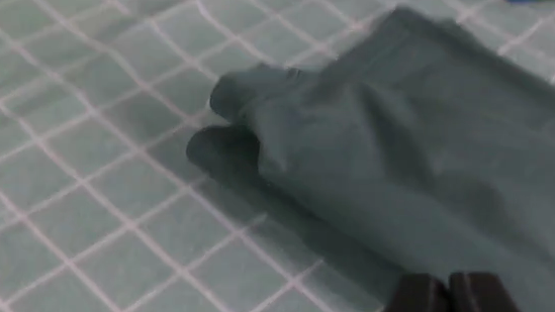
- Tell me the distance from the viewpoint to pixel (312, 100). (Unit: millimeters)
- approximately 590 millimeters
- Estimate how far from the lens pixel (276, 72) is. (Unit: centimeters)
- approximately 61.2 centimeters
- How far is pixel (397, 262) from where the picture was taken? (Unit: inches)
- approximately 19.8 inches
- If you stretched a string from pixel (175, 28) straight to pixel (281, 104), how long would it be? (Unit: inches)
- approximately 6.6 inches
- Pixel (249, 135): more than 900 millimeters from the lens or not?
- no
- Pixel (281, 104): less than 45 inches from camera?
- yes
